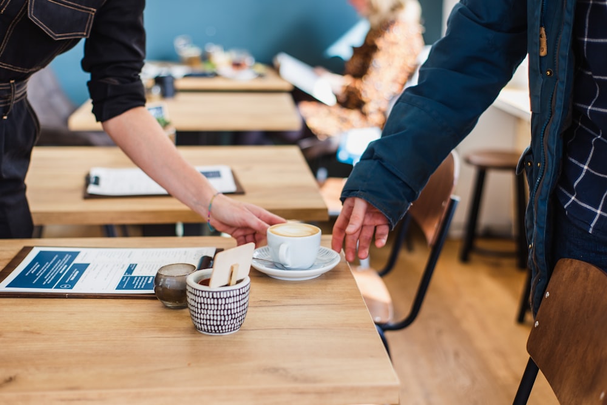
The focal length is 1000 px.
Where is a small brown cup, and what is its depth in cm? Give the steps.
Pixel: (172, 284)
Opposite edges: (167, 306), (178, 263)
Span in pixels = sqrt((178 - 167)^2 + (306 - 263)^2) = 44 px
Physical span: about 6.5 cm
Depth = focal length * physical span / span in pixels = 1000 * 6.5 / 44 = 147.7 cm
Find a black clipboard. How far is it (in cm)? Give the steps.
Pixel: (102, 196)
Opposite edges: (82, 192), (244, 189)
Span in pixels = sqrt((244 - 82)^2 + (192 - 189)^2) = 162 px
Physical span: about 34.2 cm
Depth = focal length * physical span / span in pixels = 1000 * 34.2 / 162 = 211.1 cm
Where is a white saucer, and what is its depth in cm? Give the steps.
Pixel: (295, 274)
Opposite edges: (251, 265), (339, 262)
Span in pixels = sqrt((339 - 251)^2 + (265 - 262)^2) = 88 px
Physical span: about 13.7 cm
Depth = focal length * physical span / span in pixels = 1000 * 13.7 / 88 = 155.7 cm
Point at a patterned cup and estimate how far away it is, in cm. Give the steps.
Pixel: (217, 303)
Opposite edges: (186, 286), (244, 320)
Span in pixels = sqrt((244 - 186)^2 + (320 - 286)^2) = 67 px
Physical span: about 9.2 cm
Depth = focal length * physical span / span in pixels = 1000 * 9.2 / 67 = 137.3 cm
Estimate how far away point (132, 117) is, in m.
1.783
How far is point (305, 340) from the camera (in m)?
1.371
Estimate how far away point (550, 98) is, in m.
1.525
